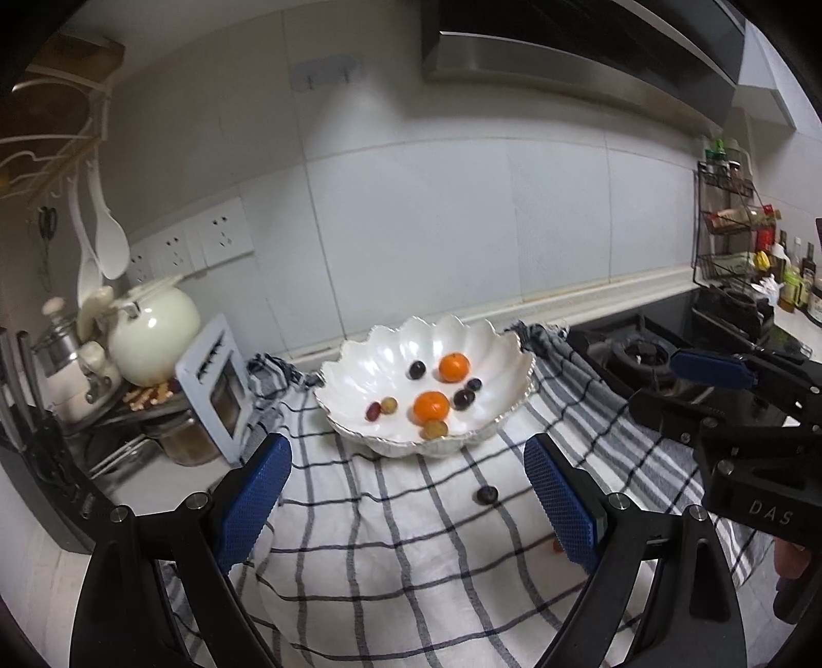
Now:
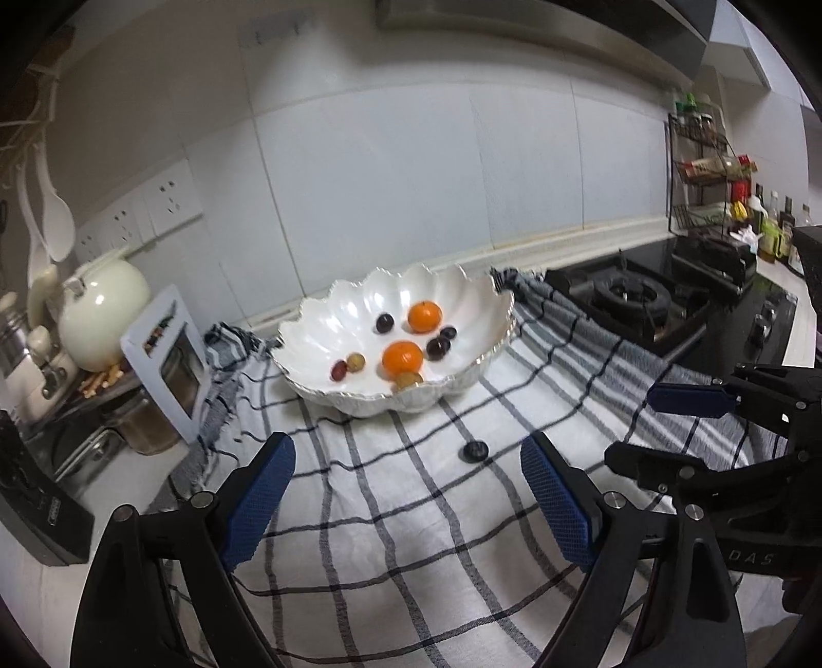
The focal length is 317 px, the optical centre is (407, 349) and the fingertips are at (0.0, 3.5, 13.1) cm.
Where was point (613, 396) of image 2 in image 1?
[614, 454]
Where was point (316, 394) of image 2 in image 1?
[353, 435]
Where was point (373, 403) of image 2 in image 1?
[404, 448]
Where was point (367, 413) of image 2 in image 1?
[397, 455]
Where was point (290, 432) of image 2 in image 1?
[325, 463]
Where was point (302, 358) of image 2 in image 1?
[341, 397]
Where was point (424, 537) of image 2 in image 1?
[435, 562]
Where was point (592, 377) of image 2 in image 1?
[597, 436]
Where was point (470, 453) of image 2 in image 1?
[483, 496]
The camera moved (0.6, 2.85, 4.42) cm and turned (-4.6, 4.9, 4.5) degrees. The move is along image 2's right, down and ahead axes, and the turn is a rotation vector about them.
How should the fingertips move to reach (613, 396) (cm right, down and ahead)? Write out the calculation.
In image 1: (614, 454)
Lens distortion: too large to triangulate
Depth by eye ~ 26.1 cm
Right of the camera ~ 20.3 cm
Down from the camera ~ 4.7 cm
Offset = (right, down, depth) - fingertips = (20.3, 4.7, 26.1) - (0.0, 3.5, 13.1) = (20.3, 1.2, 13.0) cm
Between the fingers? no
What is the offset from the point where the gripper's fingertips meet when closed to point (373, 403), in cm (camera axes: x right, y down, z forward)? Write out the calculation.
In image 1: (404, 448)
Lens distortion: too large to triangulate
Depth by eye ~ 26.5 cm
Right of the camera = (x - centre x) * depth / focal length = (373 - 407) * 26.5 / 317 = -2.8 cm
Down from the camera = (y - centre y) * depth / focal length = (403 - 349) * 26.5 / 317 = 4.5 cm
Offset = (right, down, depth) - fingertips = (-2.8, 4.5, 26.5) - (0.0, 3.5, 13.1) = (-2.8, 1.0, 13.4) cm
Between the fingers? no
